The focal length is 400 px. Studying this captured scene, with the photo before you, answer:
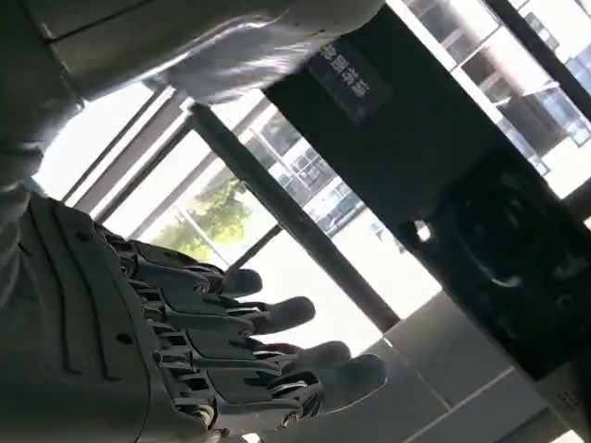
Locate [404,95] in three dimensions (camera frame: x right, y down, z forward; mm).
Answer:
(108, -124, 393)

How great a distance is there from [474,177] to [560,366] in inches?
8.60

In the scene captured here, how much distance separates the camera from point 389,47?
386 millimetres

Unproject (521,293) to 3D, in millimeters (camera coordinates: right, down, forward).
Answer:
(231, 74, 405)

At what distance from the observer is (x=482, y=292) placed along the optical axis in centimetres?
41.2

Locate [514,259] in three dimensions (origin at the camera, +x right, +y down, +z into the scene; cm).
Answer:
(22.2, 3.9, 40.0)

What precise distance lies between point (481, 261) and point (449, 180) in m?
0.09

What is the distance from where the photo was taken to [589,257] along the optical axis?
387mm

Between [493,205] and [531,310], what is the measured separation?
4.60 inches

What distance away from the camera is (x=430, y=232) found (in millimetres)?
412

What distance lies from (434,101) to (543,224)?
0.16 meters

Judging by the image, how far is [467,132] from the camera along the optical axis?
15.30 inches

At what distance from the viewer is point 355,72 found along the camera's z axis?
397mm

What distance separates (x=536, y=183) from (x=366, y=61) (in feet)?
0.67

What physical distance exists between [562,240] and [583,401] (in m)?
0.17

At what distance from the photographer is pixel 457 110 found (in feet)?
1.27

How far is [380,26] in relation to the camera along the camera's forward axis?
38.4 centimetres

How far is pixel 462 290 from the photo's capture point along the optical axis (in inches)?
16.36
